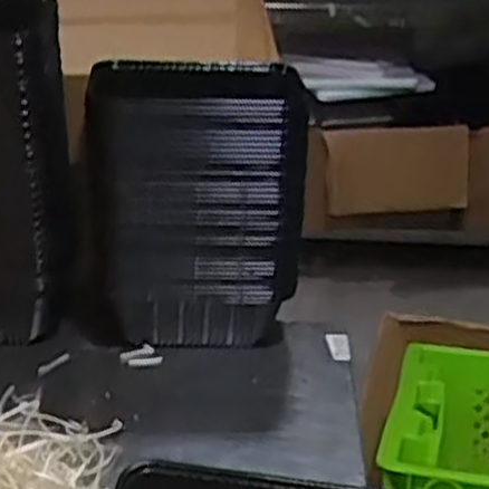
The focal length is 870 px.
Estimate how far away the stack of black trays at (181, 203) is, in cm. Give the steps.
Edge pixels: (195, 62), (195, 347)
Actual size ≈ 26.3 cm
Apparent size = 347 - 62 = 285 px
Depth = focal length × actual size / apparent size = 870 × 26.3 / 285 = 80.3 cm
